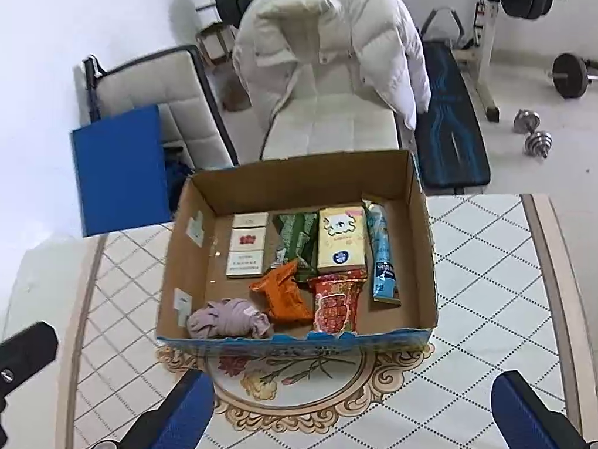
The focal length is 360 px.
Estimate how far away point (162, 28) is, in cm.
114.5
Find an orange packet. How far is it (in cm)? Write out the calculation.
Location: (284, 299)
Edges: (270, 270), (288, 325)
Apparent size = sqrt((288 - 270)**2 + (325 - 270)**2) = 58 px
Actual size ~ 7.8 cm
Distance = focal length * actual size / apparent size = 360 * 7.8 / 58 = 48.4 cm
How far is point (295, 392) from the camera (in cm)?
46.1
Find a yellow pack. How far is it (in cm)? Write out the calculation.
Location: (343, 240)
Edges: (318, 239), (366, 239)
Apparent size = 366 - 318 = 48 px
Actual size ~ 6.5 cm
Distance = focal length * actual size / apparent size = 360 * 6.5 / 48 = 48.8 cm
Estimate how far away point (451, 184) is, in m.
1.351
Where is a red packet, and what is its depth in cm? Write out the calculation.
Location: (335, 306)
Edges: (314, 303), (358, 301)
Apparent size = sqrt((358 - 314)**2 + (303 - 301)**2) = 44 px
Actual size ~ 5.7 cm
Distance = focal length * actual size / apparent size = 360 * 5.7 / 44 = 46.6 cm
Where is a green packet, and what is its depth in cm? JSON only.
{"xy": [299, 242], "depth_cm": 49.9}
